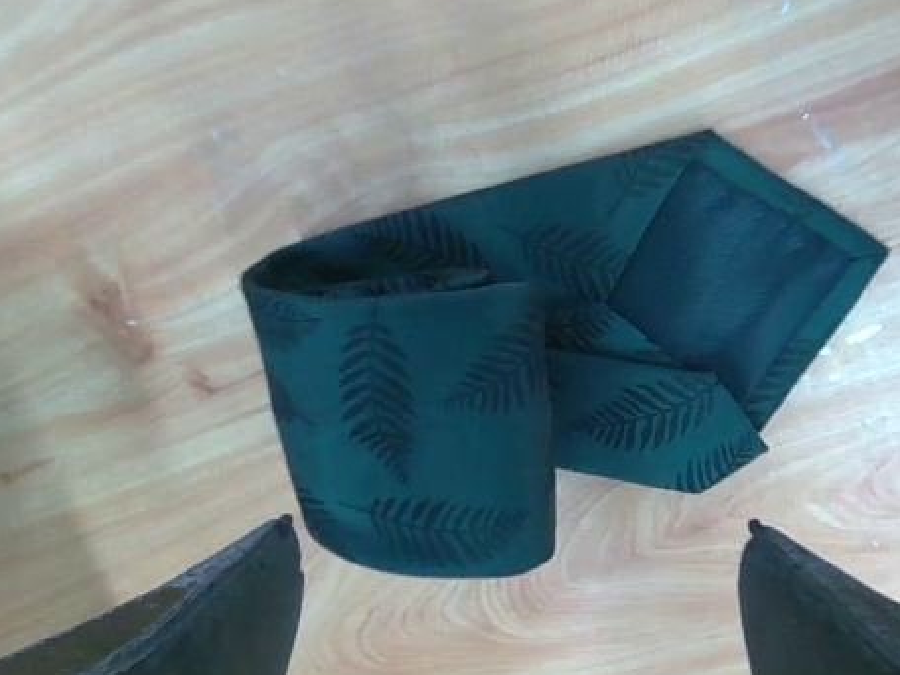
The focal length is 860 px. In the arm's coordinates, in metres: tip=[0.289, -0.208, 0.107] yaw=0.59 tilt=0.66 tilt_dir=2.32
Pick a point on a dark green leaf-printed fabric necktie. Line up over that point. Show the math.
Dark green leaf-printed fabric necktie: pixel (573, 318)
Spot straight below the gripper: (544, 472)
Error right in the image ≈ 0.003 m
Error up in the image ≈ 0.031 m
Image right, in the arm's axes = (cos(yaw), sin(yaw)) = (cos(0.59), sin(0.59)) = (0.831, 0.556)
Image up, in the arm's axes = (-sin(yaw), cos(yaw)) = (-0.556, 0.831)
Move = error right · image right + error up · image up = 0.003 · (0.831, 0.556) + 0.031 · (-0.556, 0.831) = (-0.015, 0.027) m
New position = tip + move = (0.289, -0.208) + (-0.015, 0.027) = (0.274, -0.181) m
Length of the move = √((-0.015)² + 0.027²) = 0.031 m
Already lined up (within 0.02 m)? 0.031 ≥ 0.02, so no
